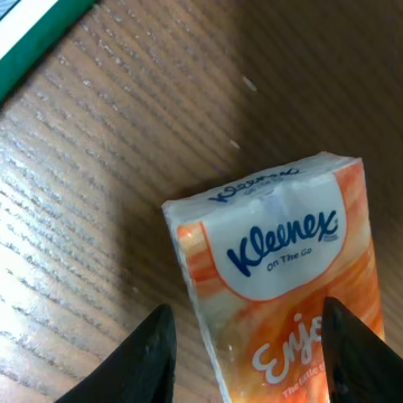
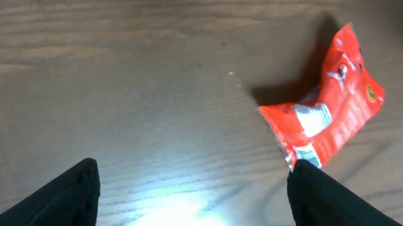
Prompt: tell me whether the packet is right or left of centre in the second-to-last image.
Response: right

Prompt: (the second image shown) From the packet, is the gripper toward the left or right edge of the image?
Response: left

